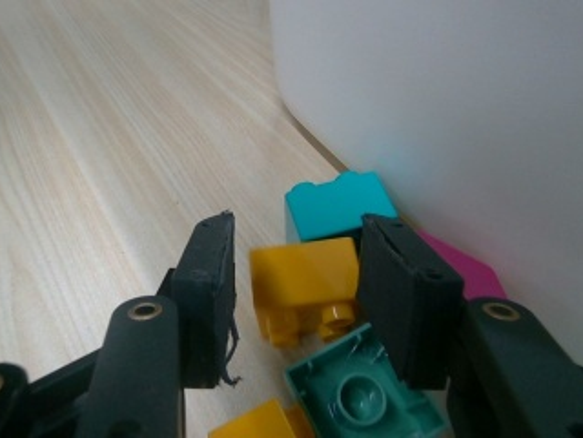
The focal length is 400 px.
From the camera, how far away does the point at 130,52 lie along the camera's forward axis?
0.220 meters

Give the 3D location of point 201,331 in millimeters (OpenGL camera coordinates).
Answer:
(-17, -21, -72)

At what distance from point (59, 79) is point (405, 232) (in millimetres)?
210

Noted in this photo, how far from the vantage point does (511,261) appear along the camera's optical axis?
0.372 ft

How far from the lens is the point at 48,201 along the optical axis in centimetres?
16.6

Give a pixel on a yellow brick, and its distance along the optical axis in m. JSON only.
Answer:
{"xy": [306, 287], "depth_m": 0.103}

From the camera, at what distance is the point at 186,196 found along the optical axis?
0.547 ft

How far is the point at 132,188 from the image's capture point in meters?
0.169

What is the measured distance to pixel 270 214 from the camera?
0.531ft

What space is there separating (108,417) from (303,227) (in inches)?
2.79

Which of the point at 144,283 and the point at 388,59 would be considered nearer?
the point at 388,59

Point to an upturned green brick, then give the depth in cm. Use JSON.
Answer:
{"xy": [361, 396], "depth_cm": 11.2}

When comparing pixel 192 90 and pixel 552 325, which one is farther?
pixel 192 90

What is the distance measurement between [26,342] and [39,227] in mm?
49

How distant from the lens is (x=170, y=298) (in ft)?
0.243

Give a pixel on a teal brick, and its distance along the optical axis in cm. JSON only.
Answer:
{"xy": [339, 203], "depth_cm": 12.6}

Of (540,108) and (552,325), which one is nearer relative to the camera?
(540,108)

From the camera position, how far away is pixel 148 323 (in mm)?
63

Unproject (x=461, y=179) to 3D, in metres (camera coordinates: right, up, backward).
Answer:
(0.046, 0.011, -0.112)

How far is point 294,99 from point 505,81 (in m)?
0.096

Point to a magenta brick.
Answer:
(461, 271)
